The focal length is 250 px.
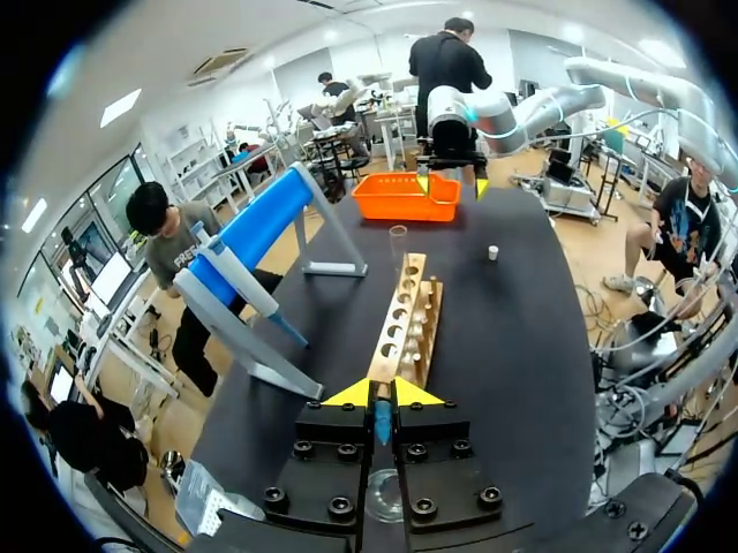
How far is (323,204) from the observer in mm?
428

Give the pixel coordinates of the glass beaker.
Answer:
(384, 497)

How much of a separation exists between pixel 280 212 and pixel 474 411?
16.53 inches

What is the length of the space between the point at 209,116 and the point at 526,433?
559.0cm

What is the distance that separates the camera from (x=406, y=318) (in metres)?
0.345

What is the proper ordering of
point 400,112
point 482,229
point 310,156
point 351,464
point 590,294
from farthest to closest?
point 310,156 > point 400,112 > point 590,294 > point 482,229 > point 351,464

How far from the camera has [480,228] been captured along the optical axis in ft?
1.944

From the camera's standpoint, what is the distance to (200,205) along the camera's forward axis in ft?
2.967

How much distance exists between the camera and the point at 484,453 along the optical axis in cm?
26.3

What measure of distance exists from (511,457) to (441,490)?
12.47 inches

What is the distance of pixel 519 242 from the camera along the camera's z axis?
533 mm

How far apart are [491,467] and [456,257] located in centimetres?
42.8

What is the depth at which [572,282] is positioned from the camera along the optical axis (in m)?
0.421

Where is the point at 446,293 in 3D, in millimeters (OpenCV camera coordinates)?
(129, 9, 471)

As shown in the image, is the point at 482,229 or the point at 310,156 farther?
the point at 310,156

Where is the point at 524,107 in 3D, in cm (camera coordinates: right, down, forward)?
(35.5, -45.0, 40.4)

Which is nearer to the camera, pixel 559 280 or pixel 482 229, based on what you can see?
pixel 559 280

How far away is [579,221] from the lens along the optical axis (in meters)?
1.684
